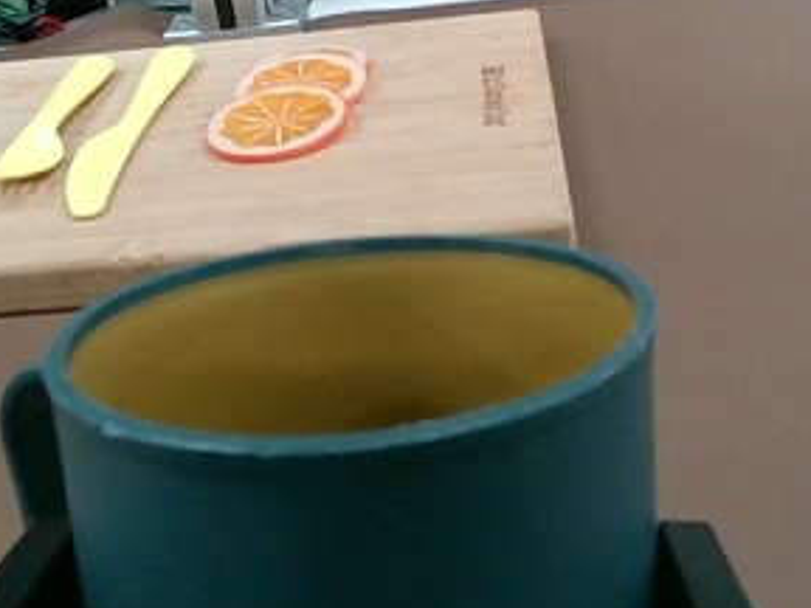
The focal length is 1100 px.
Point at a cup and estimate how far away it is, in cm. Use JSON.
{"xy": [356, 465], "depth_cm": 10.7}
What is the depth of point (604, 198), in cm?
39.1
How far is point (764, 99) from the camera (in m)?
0.456
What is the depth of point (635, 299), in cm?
14.0
